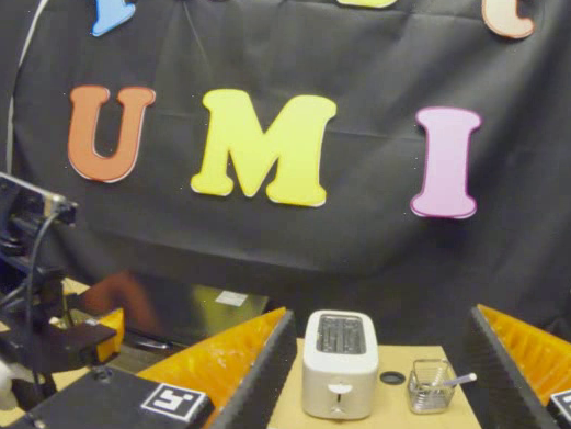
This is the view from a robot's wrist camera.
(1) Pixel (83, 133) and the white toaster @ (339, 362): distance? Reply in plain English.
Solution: ~99.6 cm
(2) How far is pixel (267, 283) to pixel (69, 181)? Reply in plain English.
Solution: It comes to 73.1 cm.
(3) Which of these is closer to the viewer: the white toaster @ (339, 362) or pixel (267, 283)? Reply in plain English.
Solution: The white toaster @ (339, 362) sits closer.
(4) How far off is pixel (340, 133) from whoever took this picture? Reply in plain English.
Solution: Maybe 83.0 cm.
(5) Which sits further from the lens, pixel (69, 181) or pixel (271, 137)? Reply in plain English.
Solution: Pixel (69, 181), I'd say.
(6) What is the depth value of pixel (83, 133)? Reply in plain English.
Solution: That's 95.4 cm.
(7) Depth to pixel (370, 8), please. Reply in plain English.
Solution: The depth is 76.3 cm.
